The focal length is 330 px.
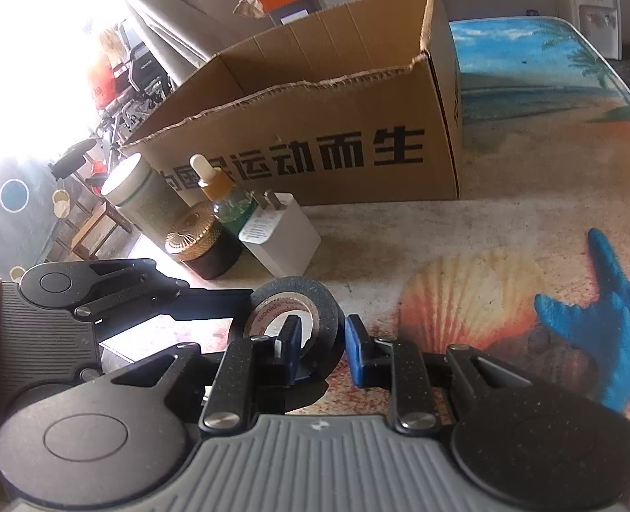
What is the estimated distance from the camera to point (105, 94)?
1557 millimetres

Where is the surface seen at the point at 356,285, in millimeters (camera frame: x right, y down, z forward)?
(29, 20, 229)

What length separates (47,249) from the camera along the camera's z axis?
174.6cm

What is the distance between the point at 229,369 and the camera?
7.9 cm

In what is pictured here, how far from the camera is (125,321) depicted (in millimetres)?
149

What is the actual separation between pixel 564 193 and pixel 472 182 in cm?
7.6

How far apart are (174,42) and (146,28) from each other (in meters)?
0.175

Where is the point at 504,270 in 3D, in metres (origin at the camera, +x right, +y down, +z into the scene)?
(0.121, 0.010, 0.189)

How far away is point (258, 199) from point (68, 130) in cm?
243.6

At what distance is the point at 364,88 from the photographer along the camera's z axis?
0.170 m

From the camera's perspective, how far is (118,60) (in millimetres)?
1673

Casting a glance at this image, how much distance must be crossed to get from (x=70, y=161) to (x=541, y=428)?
216.0 centimetres

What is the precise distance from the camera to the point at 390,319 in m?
0.205

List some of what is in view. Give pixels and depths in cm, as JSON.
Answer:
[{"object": "beach-printed desk", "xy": [539, 88], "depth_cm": 25.9}]

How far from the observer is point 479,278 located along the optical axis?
0.637ft

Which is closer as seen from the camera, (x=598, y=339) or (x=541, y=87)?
(x=598, y=339)

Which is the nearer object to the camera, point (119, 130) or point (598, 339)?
point (598, 339)

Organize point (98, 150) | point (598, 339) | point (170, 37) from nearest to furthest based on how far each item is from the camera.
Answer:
1. point (598, 339)
2. point (170, 37)
3. point (98, 150)
